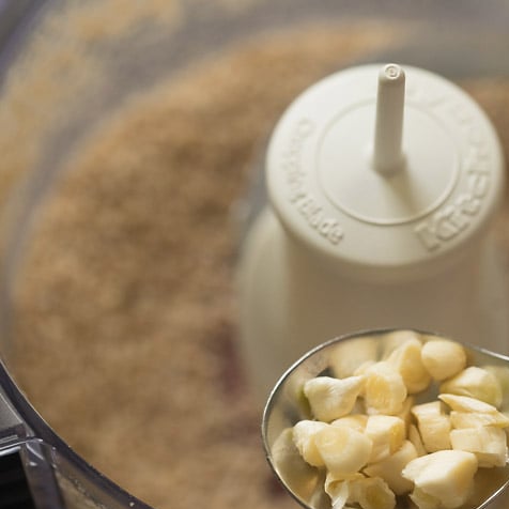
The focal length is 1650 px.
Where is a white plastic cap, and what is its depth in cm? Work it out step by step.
Location: (385, 171)
Edge pixels: (265, 165), (503, 178)
Span in pixels = √((503 - 265)² + (178 - 165)²) = 238 px
Actual span ≈ 4.5 cm
Distance from the camera = focal length × actual span / span in pixels = 1650 × 4.5 / 238 = 31.2 cm
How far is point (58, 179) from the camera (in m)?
0.361
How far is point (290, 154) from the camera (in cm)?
31.6
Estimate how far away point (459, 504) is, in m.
0.283
